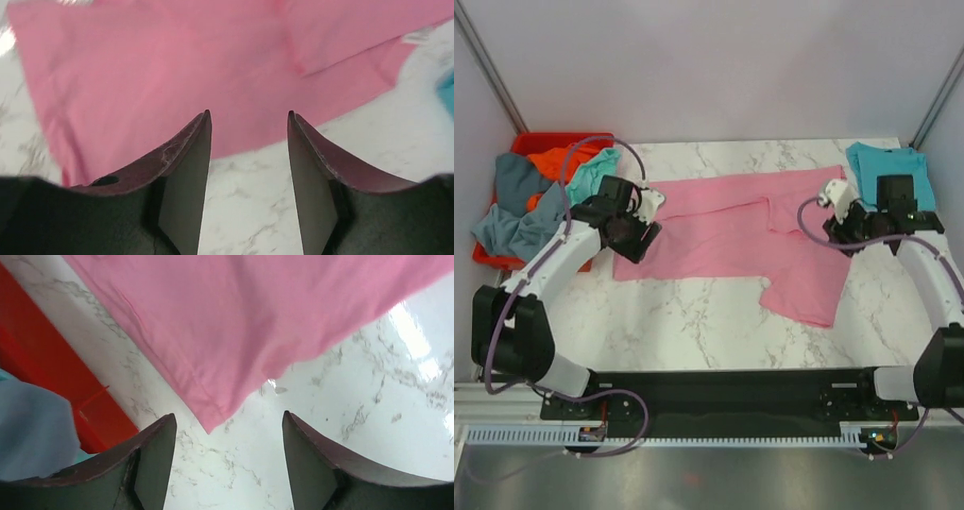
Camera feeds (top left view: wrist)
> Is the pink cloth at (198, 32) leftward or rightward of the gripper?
Left
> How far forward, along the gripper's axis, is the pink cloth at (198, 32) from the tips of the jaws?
13.7 cm
